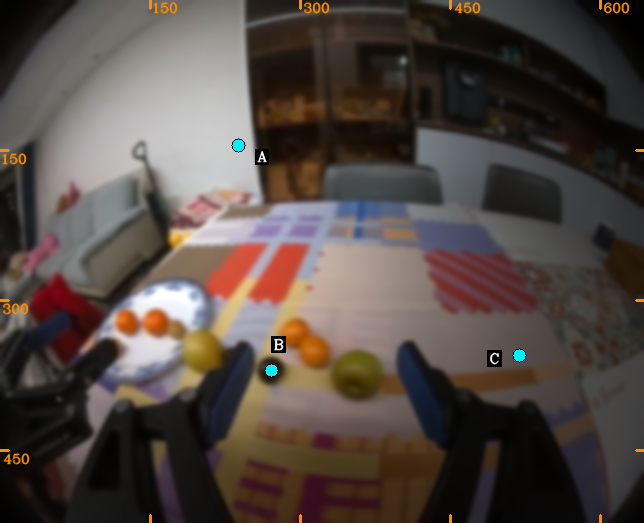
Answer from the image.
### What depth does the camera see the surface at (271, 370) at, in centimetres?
22.8

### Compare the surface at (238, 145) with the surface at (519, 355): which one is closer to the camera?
surface at (519, 355)

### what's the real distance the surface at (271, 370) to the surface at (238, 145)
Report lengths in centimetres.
167.5

